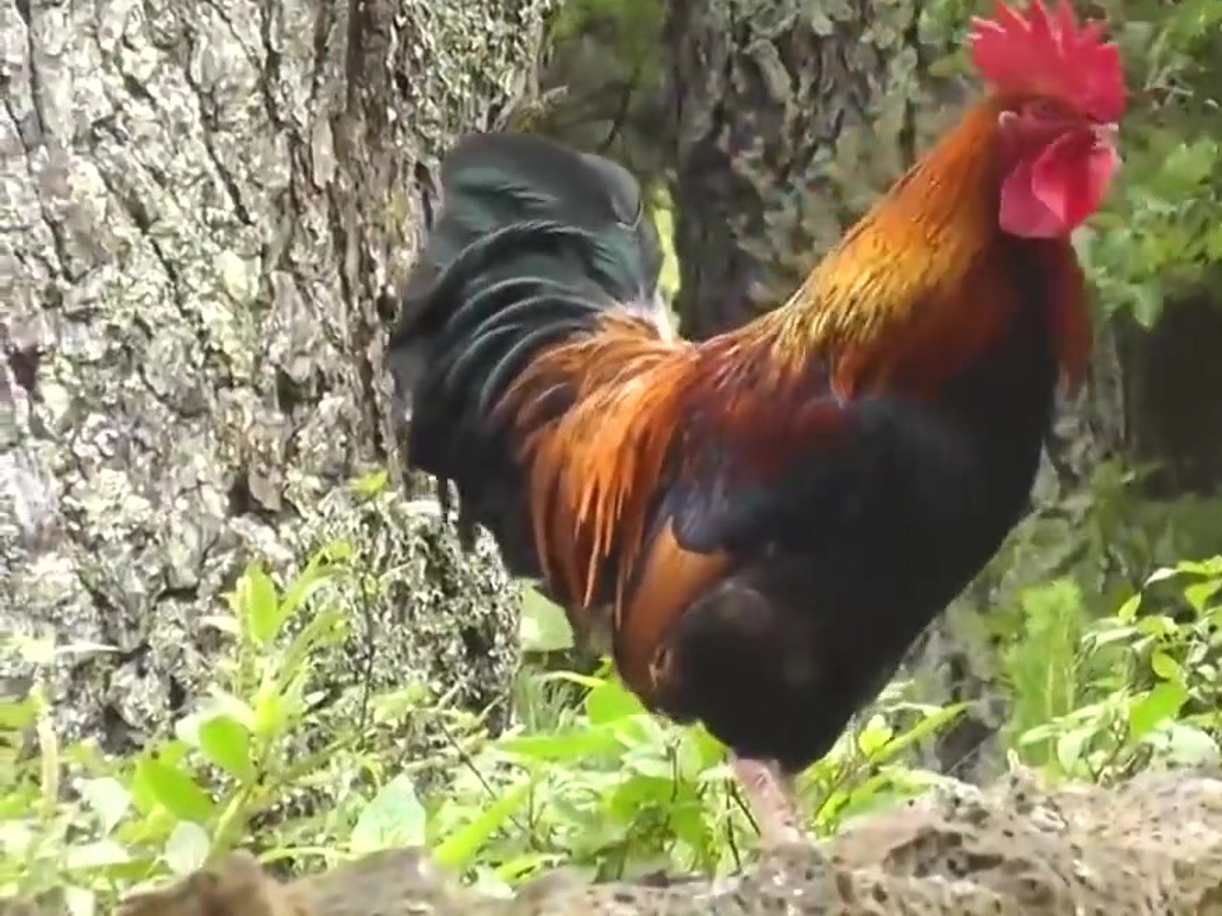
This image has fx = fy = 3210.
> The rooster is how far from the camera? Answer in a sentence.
The estimated depth of the rooster from the camera is 5.8 feet.
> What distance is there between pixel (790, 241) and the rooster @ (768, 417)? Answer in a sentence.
The distance from pixel (790, 241) to the rooster @ (768, 417) is 1.6 feet.
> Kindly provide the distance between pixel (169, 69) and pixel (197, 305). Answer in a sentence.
Pixel (197, 305) lies at a distance from pixel (169, 69) of about 0.5 feet.
